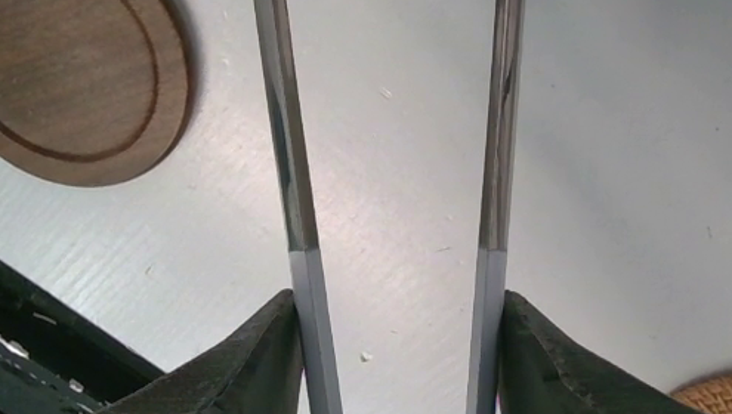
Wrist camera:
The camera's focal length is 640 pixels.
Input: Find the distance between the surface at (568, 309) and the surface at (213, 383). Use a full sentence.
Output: From the surface at (568, 309) to the surface at (213, 383) it is 19.3 centimeters.
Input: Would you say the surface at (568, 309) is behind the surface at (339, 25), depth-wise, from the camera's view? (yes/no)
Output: yes
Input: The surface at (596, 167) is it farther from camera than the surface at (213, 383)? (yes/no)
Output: yes
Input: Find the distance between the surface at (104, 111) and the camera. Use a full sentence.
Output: The surface at (104, 111) appears at a camera distance of 22.7 centimeters.
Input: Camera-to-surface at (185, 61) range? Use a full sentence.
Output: Seen from the camera, the surface at (185, 61) lies at a depth of 21.7 centimeters.
